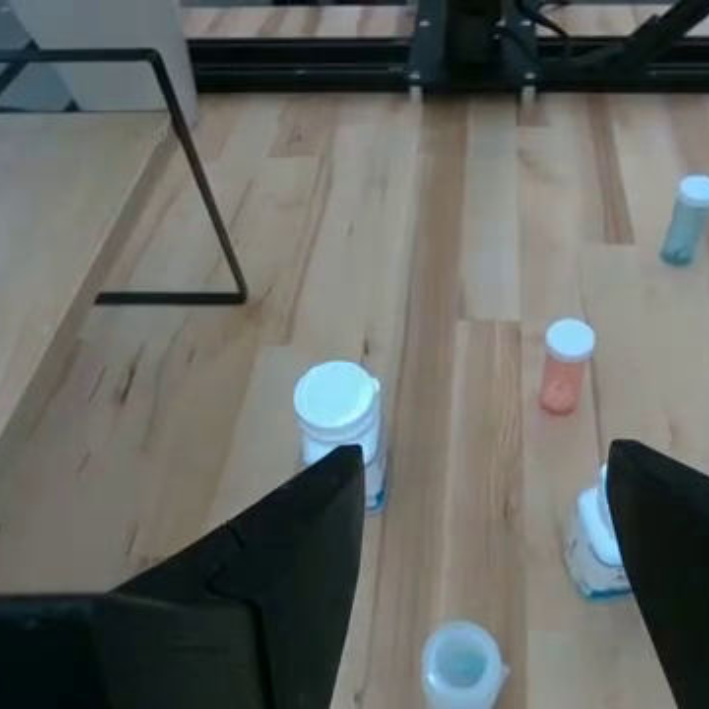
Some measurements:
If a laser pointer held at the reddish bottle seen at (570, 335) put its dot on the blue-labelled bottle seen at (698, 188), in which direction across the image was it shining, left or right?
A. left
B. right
B.
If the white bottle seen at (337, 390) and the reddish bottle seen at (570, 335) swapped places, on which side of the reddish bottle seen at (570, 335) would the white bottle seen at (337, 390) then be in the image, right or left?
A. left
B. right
B.
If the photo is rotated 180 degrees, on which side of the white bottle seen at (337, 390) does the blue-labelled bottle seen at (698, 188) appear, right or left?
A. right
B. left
B.
